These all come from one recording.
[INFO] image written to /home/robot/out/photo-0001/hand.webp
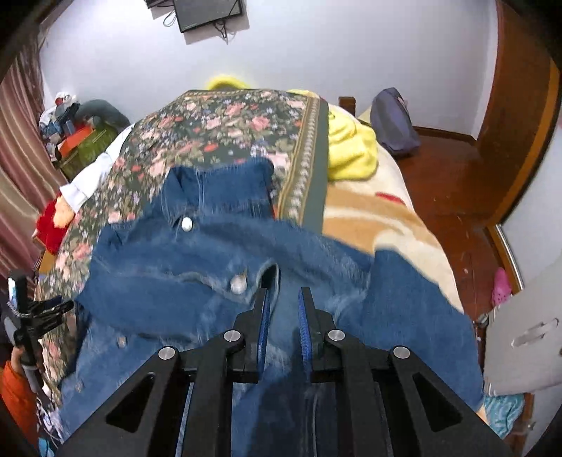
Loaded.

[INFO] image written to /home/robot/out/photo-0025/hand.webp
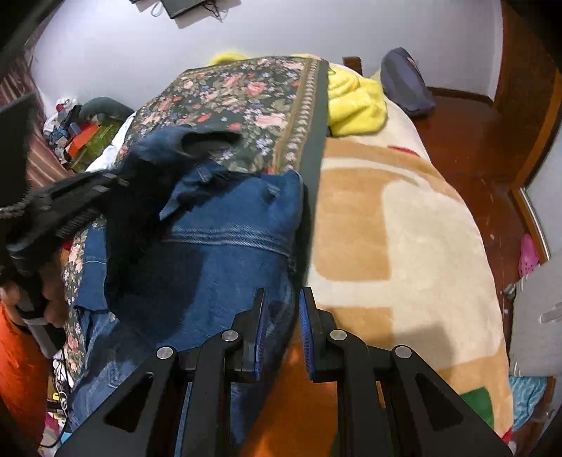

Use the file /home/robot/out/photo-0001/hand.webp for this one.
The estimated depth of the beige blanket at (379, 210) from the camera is 0.28 m.
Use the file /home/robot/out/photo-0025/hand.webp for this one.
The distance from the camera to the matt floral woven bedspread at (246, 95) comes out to 0.37 m.
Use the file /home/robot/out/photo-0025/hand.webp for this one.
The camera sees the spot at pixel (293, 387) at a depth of 0.13 m.
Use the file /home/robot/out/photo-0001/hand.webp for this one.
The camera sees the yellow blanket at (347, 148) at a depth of 0.38 m.
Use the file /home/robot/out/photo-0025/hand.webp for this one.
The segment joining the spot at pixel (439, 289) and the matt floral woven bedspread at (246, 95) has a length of 0.46 m.
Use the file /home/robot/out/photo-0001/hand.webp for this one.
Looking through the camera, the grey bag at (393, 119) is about 1.11 m away.
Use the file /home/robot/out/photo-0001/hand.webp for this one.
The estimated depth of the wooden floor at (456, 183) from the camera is 1.05 m.
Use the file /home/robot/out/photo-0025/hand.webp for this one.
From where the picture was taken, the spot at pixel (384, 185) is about 0.19 m away.
